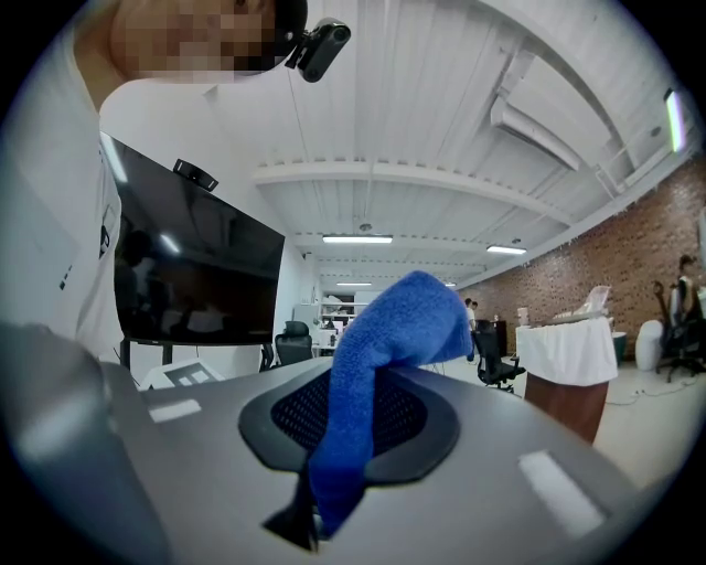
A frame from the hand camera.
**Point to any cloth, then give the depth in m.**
(376,353), 0.08 m

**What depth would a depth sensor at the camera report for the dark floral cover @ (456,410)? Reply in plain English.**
I don't see a dark floral cover.

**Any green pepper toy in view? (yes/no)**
no

